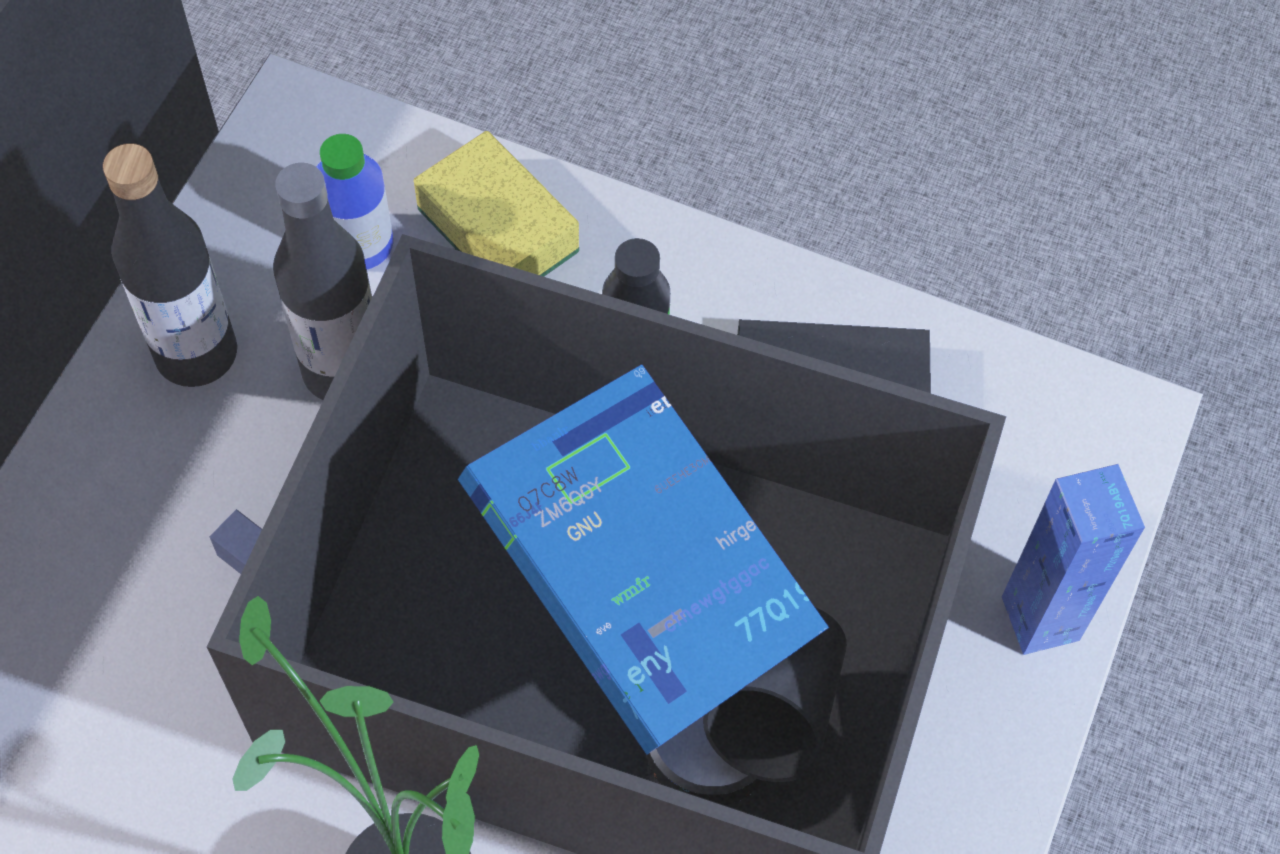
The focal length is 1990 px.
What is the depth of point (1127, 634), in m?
2.275
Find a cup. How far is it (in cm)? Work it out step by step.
Position in the image: (772, 724)
Edges: (733, 766), (843, 659)
Apparent span = √((843 - 733)² + (766 - 659)²) = 153 px
Physical span ≈ 9.6 cm
Depth = focal length × physical span / apparent span = 1990 × 9.6 / 153 = 124.9 cm
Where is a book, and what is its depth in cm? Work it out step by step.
Position in the image: (642, 556)
Edges: (548, 419), (737, 690)
Apparent span = √((737 - 548)² + (690 - 419)²) = 330 px
Physical span ≈ 19.7 cm
Depth = focal length × physical span / apparent span = 1990 × 19.7 / 330 = 118.8 cm
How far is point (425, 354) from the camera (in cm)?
139.6
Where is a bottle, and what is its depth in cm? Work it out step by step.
Position in the image: (317, 277)
Edges: (278, 289), (365, 266)
Apparent span = √((365 - 278)² + (289 - 266)²) = 90 px
Physical span ≈ 5.8 cm
Depth = focal length × physical span / apparent span = 1990 × 5.8 / 90 = 128.2 cm
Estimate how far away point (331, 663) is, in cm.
132.1
